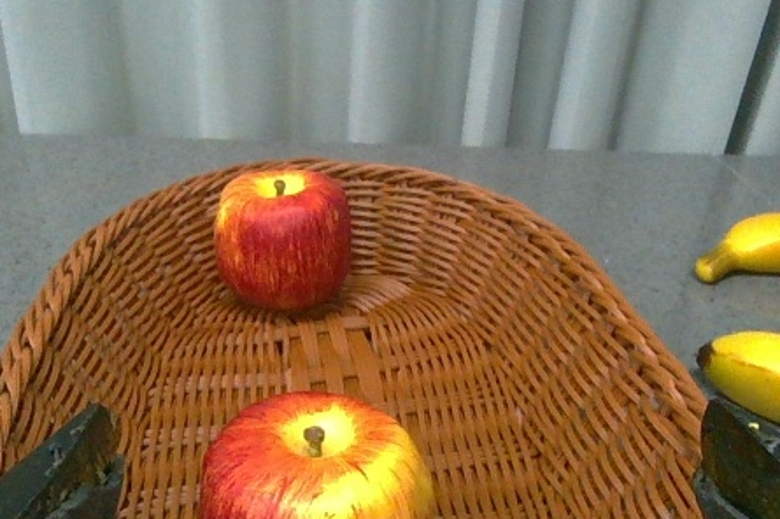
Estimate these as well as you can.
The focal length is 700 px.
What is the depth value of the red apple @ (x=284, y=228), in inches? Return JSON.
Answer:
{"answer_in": 12.8}
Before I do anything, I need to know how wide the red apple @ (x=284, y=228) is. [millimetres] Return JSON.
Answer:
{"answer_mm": 66}
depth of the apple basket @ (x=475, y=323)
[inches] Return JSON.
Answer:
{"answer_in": 14.2}
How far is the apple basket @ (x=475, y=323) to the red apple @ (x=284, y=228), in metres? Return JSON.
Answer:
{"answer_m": 0.113}
